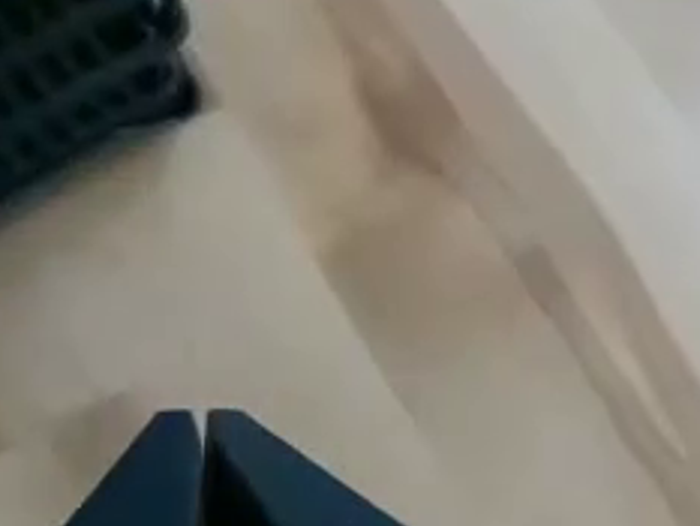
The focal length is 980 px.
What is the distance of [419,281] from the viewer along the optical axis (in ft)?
0.68

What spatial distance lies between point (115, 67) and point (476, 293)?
0.09 m

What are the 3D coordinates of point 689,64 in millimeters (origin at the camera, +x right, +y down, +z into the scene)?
(74, -45, 244)

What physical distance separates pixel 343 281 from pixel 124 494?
12.6cm

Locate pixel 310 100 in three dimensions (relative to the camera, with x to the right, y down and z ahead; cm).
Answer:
(-0.9, -3.5, 21.3)

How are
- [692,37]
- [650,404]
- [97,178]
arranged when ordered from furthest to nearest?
[692,37] → [650,404] → [97,178]

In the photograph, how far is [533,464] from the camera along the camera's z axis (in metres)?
0.20

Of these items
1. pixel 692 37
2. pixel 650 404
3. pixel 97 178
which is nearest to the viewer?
pixel 97 178

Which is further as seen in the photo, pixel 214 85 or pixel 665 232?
pixel 665 232

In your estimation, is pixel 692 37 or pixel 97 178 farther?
pixel 692 37

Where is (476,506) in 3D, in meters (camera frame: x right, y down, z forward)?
(0.023, 0.047, 0.198)

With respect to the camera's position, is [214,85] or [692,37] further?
[692,37]

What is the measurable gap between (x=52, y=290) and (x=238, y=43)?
0.223ft

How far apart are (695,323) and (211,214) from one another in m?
0.10

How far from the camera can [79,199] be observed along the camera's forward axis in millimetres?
191

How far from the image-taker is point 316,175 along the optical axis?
0.683 ft

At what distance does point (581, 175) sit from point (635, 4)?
46 mm

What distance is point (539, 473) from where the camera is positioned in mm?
205

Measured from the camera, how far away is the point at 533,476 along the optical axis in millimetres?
204

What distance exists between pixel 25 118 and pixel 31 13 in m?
0.02

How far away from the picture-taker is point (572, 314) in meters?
0.22

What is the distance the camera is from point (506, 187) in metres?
0.22

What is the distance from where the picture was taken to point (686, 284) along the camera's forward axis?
22.7 centimetres
